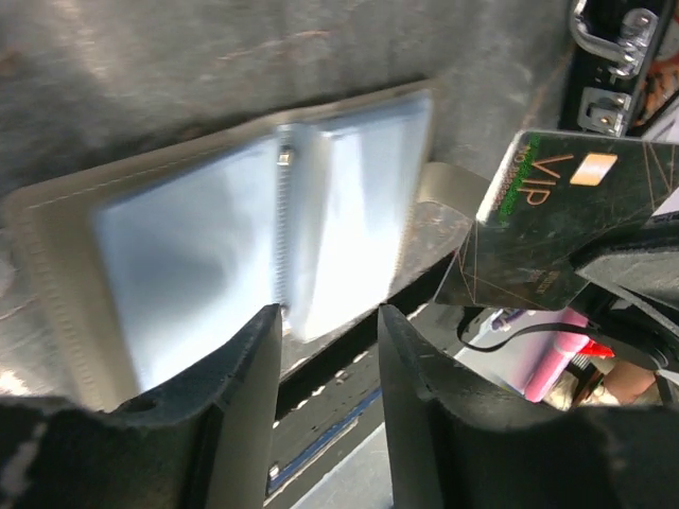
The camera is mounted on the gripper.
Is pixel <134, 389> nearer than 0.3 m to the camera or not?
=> yes
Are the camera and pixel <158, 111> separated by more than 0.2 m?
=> no
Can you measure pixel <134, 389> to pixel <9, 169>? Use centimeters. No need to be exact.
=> 9 cm
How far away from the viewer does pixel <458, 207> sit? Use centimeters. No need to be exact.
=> 23 cm
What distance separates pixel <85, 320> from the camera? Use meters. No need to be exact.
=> 0.14 m
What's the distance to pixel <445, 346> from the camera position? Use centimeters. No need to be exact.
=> 37 cm
